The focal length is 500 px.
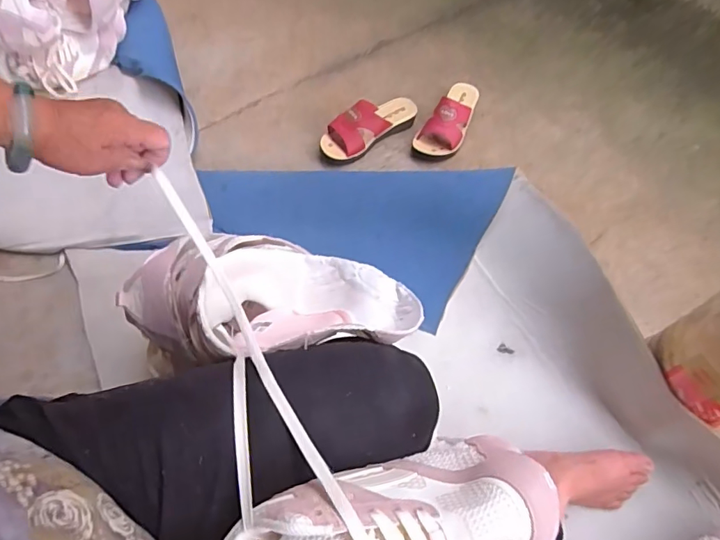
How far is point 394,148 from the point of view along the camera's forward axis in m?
1.023

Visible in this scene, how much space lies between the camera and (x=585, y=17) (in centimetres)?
129.4

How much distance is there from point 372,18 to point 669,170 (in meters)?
0.782

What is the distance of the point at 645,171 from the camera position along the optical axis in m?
1.042

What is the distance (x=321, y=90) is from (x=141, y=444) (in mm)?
907

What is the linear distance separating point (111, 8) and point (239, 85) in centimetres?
26.6

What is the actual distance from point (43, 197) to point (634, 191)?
110.4 centimetres

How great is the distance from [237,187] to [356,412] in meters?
0.617

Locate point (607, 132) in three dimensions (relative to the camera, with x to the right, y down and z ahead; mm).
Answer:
(538, -299, 1090)

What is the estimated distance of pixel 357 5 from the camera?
134.9cm

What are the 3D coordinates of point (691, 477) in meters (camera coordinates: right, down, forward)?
(0.474, 0.297, 0.718)

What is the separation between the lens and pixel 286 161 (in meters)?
0.982

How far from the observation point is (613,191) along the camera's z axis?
1.004 metres

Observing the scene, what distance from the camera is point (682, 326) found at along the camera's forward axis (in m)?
0.649

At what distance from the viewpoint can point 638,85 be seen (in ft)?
3.846

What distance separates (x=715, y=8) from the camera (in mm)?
1307

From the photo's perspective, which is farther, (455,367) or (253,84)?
(253,84)

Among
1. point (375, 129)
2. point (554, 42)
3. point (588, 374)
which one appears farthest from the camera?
point (554, 42)

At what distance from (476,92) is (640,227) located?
1.397 feet

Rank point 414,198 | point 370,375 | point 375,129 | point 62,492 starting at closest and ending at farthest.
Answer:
point 62,492 < point 370,375 < point 414,198 < point 375,129

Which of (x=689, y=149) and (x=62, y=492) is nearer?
(x=62, y=492)

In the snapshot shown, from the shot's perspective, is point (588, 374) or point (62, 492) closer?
point (62, 492)

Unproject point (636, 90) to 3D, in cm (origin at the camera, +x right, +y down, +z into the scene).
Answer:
(64.1, -41.7, 116.3)
